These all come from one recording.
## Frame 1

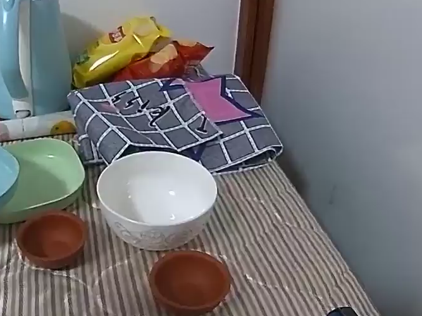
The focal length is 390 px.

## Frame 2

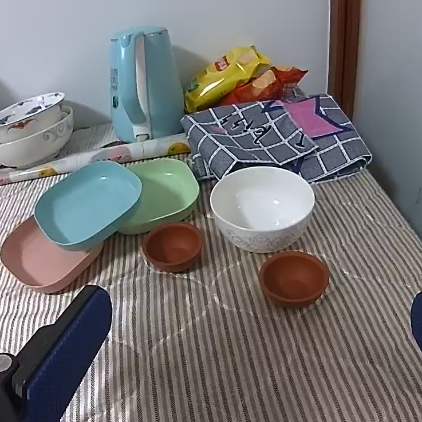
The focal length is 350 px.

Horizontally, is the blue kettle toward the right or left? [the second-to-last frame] left
